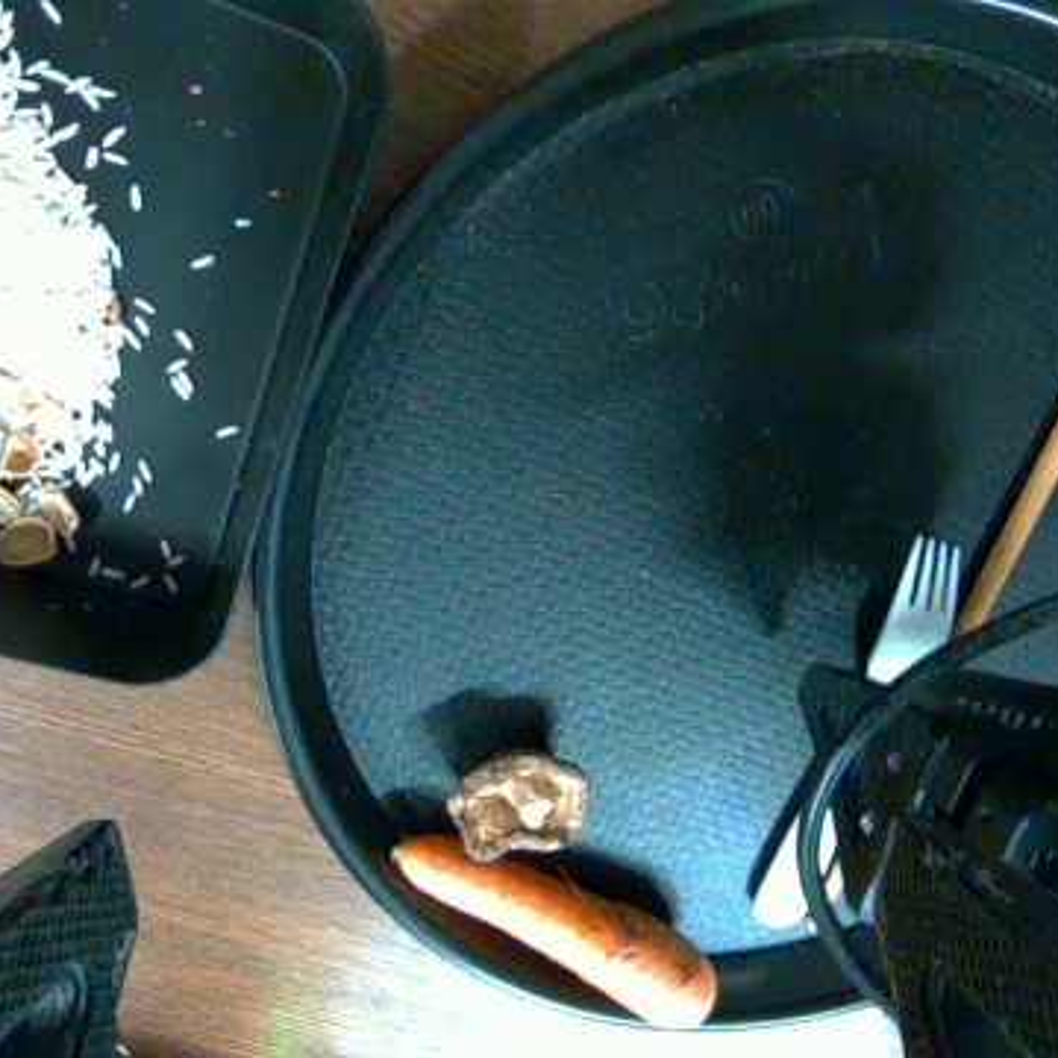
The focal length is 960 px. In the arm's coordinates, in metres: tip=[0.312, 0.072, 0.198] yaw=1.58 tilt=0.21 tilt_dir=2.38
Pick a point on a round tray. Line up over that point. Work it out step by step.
Round tray: at (730, 304)
Going straight down, the gripper lands at: (408, 440)
Offset right in the picture ≈ 0.099 m
Offset up in the picture ≈ 0.040 m
Picture right, in the arm's axes = (cos(yaw), sin(yaw)) = (cos(1.58), sin(1.58)) = (-0.009, 1.000)
Picture up, in the arm's axes = (-sin(yaw), cos(yaw)) = (-1.000, -0.009)
Move = offset right × picture right + offset up × picture up = 0.099 × (-0.009, 1.000) + 0.040 × (-1.000, -0.009) = (-0.041, 0.099) m
New position = tip + move = (0.312, 0.072) + (-0.041, 0.099) = (0.271, 0.171) m
Distance to move = √((-0.041)² + 0.099²) = 0.107 m
Already lined up (within 0.02 m)? 0.107 ≥ 0.02, so no
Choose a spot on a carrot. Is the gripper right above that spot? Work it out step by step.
Carrot: at (586, 930)
Going straight down, the gripper lands at: (408, 440)
Offset right in the picture ≈ 0.057 m
Offset up in the picture ≈ -0.171 m
Picture right, in the arm's axes = (cos(yaw), sin(yaw)) = (cos(1.58), sin(1.58)) = (-0.009, 1.000)
Picture up, in the arm's axes = (-sin(yaw), cos(yaw)) = (-1.000, -0.009)
Move = offset right × picture right + offset up × picture up = 0.057 × (-0.009, 1.000) + (-0.171) × (-1.000, -0.009) = (0.170, 0.059) m
New position = tip + move = (0.312, 0.072) + (0.170, 0.059) = (0.482, 0.131) m
Distance to move = √(0.170² + 0.059²) = 0.180 m
Lined up (within 0.02 m)? 0.180 ≥ 0.02, so no
